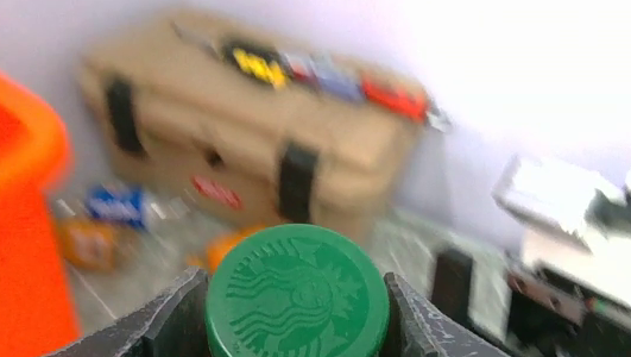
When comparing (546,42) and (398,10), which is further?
(398,10)

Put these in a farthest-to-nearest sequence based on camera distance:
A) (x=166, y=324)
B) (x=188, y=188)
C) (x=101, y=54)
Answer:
1. (x=188, y=188)
2. (x=101, y=54)
3. (x=166, y=324)

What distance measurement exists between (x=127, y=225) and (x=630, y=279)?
1.981ft

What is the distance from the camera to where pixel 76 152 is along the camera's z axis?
2.547ft

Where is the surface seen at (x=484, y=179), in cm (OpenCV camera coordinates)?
(25.6, 0.2, 78.0)

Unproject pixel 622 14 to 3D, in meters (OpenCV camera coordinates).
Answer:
(0.345, -0.183, 0.585)

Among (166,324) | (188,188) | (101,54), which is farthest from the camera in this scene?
(188,188)

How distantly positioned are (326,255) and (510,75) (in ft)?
2.068

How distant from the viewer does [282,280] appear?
0.119 metres

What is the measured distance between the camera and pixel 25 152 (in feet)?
0.924

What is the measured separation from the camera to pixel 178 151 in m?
0.683

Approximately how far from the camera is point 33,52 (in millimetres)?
660

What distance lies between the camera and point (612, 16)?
0.591m

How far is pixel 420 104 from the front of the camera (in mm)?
631

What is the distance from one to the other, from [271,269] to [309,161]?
1.536ft

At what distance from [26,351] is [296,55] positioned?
48.3 centimetres

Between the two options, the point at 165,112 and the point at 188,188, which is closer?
the point at 165,112

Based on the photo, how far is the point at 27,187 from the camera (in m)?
0.283

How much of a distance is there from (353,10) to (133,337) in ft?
2.329

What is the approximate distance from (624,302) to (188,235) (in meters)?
0.611

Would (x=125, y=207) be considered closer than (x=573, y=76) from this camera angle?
No

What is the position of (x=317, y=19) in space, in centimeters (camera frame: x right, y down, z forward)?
(0.3, -23.3, 78.0)

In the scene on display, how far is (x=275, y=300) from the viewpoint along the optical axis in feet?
0.378
